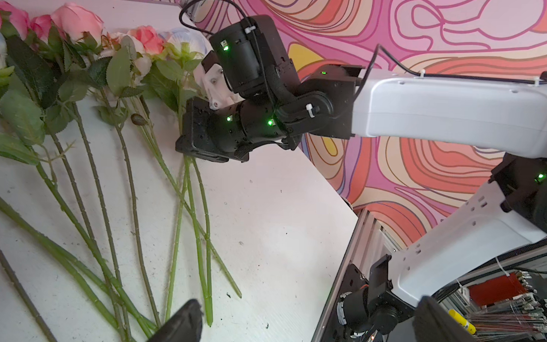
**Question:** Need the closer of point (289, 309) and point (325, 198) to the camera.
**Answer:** Point (289, 309).

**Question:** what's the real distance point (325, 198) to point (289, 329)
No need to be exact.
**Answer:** Roughly 12 in.

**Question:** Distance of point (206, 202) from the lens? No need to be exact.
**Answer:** Roughly 17 in.

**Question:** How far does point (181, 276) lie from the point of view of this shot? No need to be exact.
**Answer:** Roughly 14 in.

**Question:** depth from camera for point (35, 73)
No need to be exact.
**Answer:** Roughly 14 in.

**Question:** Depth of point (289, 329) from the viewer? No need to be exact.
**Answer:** Roughly 15 in.

